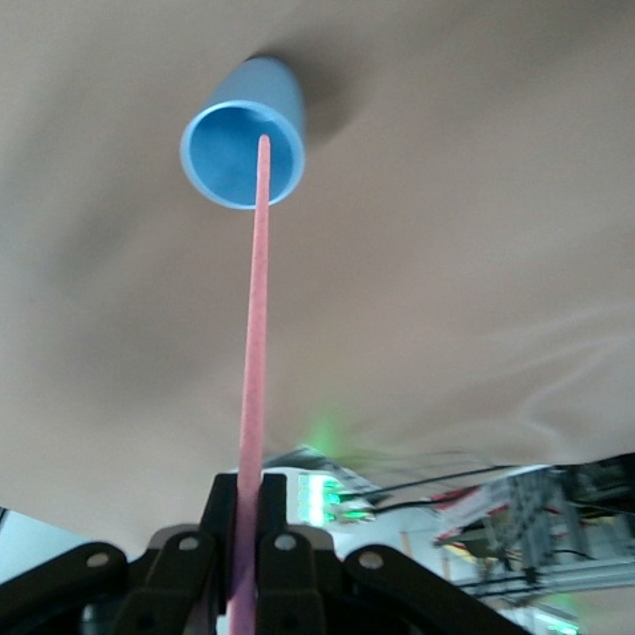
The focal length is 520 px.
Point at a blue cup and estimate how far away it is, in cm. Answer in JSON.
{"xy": [258, 101], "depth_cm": 32.0}
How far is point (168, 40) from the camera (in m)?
0.387
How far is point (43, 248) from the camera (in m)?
0.556
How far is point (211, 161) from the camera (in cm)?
37.3
